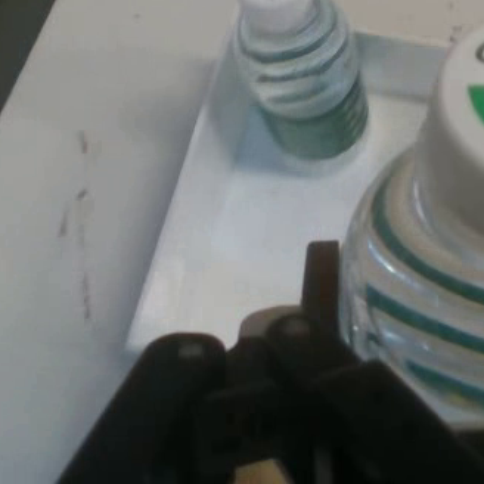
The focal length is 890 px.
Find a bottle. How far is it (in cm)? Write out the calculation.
Location: (294, 45)
Edge pixels: (244, 76), (351, 31)
Size in the image = sqrt((351 - 244)^2 + (76 - 31)^2) = 116 px
Real size: about 5.6 cm
Distance = focal length * real size / size in the image = 890 * 5.6 / 116 = 43.0 cm
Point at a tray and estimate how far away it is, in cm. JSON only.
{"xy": [245, 211], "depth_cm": 54.0}
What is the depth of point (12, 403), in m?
0.518
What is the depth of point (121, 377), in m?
0.517
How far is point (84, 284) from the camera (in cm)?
54.0
